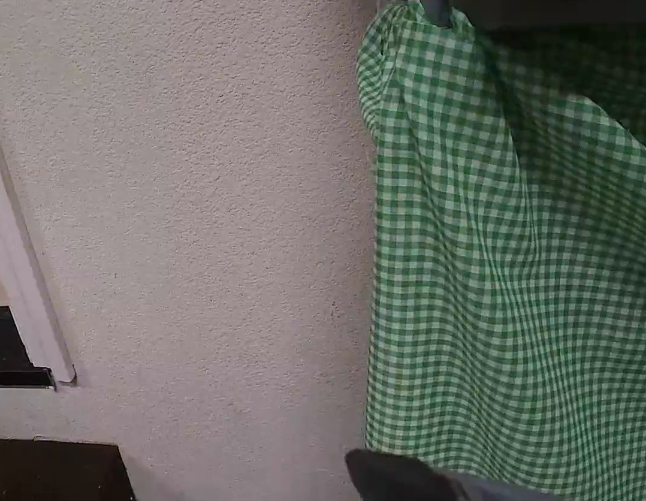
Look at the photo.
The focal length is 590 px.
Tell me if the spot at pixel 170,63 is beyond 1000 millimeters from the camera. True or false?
False

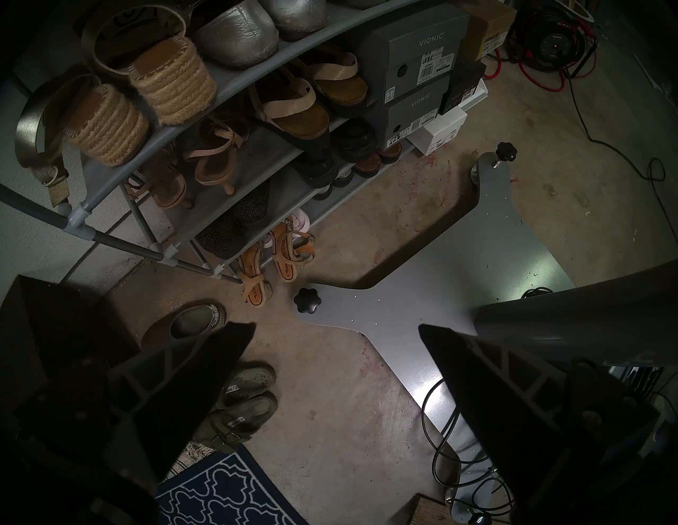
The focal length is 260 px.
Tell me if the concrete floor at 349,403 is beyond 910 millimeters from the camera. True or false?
False

